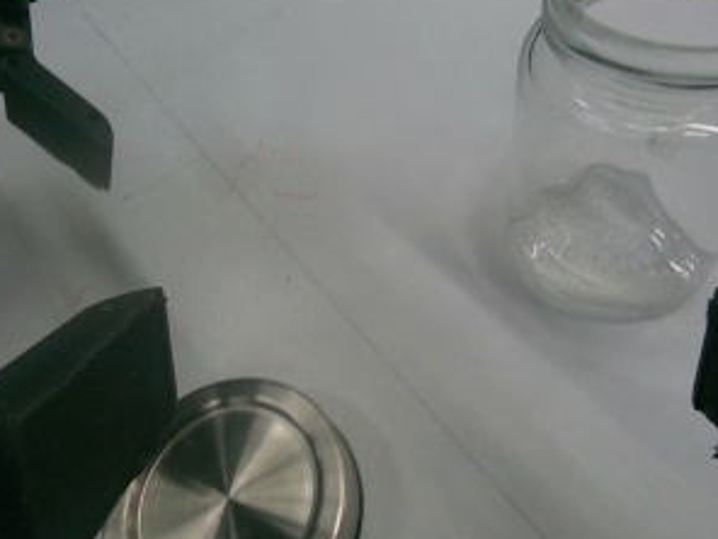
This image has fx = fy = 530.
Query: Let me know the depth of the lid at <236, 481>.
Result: 15.3 cm
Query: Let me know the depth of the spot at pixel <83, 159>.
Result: 16.6 cm
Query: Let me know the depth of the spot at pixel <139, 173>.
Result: 26.7 cm
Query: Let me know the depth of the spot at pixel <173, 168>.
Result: 26.4 cm
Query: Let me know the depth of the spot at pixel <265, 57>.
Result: 30.8 cm
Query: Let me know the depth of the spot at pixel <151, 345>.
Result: 7.8 cm
